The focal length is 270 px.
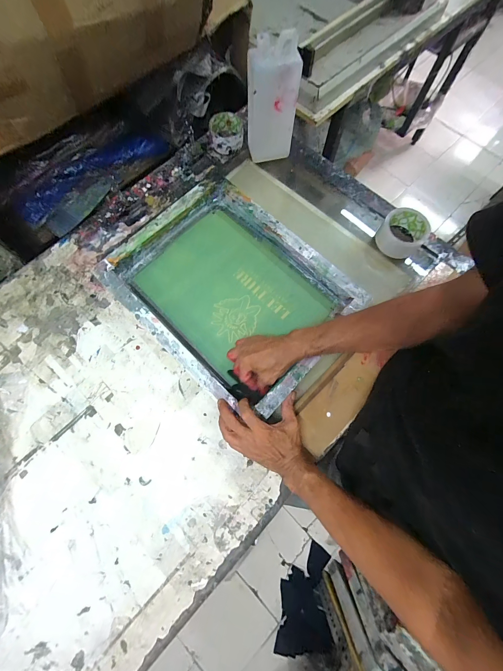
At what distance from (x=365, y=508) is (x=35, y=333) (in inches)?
25.73

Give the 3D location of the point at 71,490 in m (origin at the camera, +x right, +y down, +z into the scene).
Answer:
(-0.311, 0.268, 0.467)

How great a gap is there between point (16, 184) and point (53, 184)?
83 mm

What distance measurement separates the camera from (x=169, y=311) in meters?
0.564

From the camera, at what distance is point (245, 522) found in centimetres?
45.7

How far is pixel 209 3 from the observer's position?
54.0 centimetres

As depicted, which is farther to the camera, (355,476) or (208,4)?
(208,4)

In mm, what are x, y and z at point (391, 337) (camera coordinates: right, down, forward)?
(204, 2, 394)

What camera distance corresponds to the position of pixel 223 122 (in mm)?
659

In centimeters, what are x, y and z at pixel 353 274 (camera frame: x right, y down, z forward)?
(22.0, -13.3, 58.5)

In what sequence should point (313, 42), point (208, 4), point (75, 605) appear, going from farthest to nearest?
point (313, 42) > point (208, 4) > point (75, 605)

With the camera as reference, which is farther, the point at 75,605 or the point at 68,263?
the point at 68,263

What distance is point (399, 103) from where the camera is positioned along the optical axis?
1.635 meters

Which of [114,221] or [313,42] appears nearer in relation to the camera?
[114,221]

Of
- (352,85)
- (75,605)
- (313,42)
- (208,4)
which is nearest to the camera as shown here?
(75,605)

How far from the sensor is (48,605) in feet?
1.371

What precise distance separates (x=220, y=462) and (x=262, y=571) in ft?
3.094

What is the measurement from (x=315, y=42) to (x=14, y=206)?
0.906 metres

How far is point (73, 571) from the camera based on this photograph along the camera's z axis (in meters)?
0.433

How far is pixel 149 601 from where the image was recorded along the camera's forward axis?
42.4cm

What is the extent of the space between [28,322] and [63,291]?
8.9cm

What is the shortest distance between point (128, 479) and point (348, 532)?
36.3 cm

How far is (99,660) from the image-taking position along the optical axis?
0.401 metres
